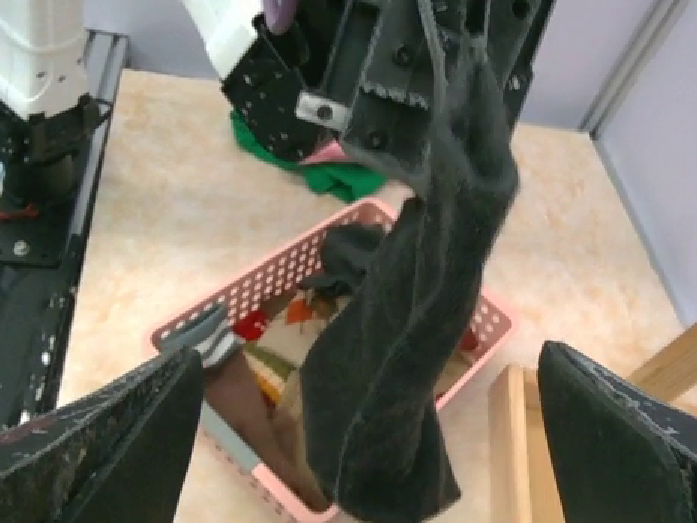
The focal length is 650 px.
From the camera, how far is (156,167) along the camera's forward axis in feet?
2.51

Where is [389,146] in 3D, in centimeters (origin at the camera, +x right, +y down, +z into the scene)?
(1.4, -3.9, 22.0)

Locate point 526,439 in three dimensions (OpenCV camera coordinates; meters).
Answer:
(0.177, 0.177, 0.634)

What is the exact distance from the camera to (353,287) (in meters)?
0.58

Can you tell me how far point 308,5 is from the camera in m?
0.31

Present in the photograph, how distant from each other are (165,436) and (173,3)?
2.810ft

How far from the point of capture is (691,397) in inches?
28.83

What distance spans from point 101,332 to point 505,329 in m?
0.38

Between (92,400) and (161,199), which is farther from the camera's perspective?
(161,199)

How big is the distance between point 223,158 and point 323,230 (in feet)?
0.71

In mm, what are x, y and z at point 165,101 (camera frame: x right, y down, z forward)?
(-231, -203, 842)

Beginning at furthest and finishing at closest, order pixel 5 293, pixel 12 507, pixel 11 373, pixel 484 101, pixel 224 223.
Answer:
pixel 224 223 > pixel 5 293 > pixel 11 373 > pixel 484 101 > pixel 12 507

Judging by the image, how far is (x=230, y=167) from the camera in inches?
31.26

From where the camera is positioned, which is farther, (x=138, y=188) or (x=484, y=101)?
(x=138, y=188)

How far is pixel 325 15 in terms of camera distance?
0.31 m

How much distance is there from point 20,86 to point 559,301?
603mm

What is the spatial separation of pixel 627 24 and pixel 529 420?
63.0 cm

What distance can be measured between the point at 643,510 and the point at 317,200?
0.71m

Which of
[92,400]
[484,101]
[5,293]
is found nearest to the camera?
[92,400]

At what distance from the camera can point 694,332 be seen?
0.52 metres

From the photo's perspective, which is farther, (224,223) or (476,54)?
(224,223)

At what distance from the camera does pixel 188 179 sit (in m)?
0.77

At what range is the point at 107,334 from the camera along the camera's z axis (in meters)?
0.61
